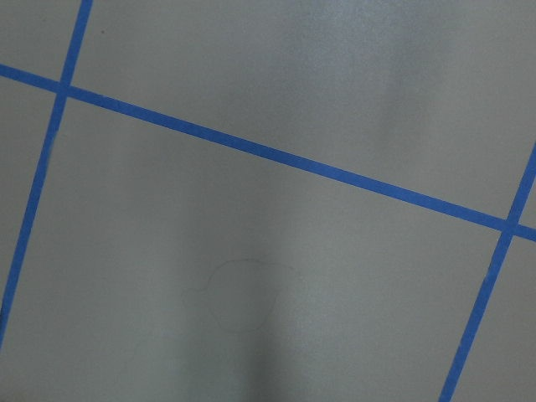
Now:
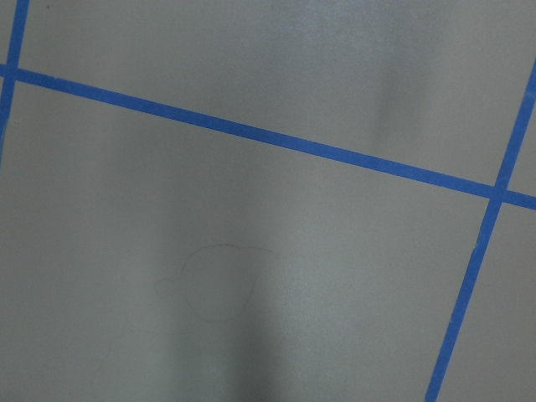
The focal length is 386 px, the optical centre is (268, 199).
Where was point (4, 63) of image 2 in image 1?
[58, 80]
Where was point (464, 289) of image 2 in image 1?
[474, 315]
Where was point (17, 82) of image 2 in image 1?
[68, 98]
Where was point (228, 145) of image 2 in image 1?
[259, 167]
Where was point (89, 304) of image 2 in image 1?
[118, 308]
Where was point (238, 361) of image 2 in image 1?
[255, 371]
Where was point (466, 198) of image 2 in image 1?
[479, 229]
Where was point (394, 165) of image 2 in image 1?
[413, 194]
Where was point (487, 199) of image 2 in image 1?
[499, 232]
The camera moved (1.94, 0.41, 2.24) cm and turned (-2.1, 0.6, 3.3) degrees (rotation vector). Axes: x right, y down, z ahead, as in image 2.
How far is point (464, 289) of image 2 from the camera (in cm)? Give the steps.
Match in image 1: (474, 315)
Lens distortion: small
With the camera's turn undone = (474, 315) rotated by (2.1, -0.6, -3.3) degrees = (473, 287)
Disparity in x = 473 - 464 = 9 px, too small to triangulate
Depth by eye ~ 31.7 cm
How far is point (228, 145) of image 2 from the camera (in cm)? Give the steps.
Match in image 1: (259, 167)
Lens distortion: small
With the camera's turn undone = (259, 167) rotated by (2.1, -0.6, -3.3) degrees = (253, 153)
Disparity in x = 253 - 228 = 25 px
Pixels from centre = 253 - 268 = -15 px
Depth = (focal length * move right - pixels from centre * move ahead) / disparity = (386 * 1.94 - (-15) * 2.24) / 25 = (748.84 - (-33.6)) / 25 = 782.44 / 25 = 31.3 cm
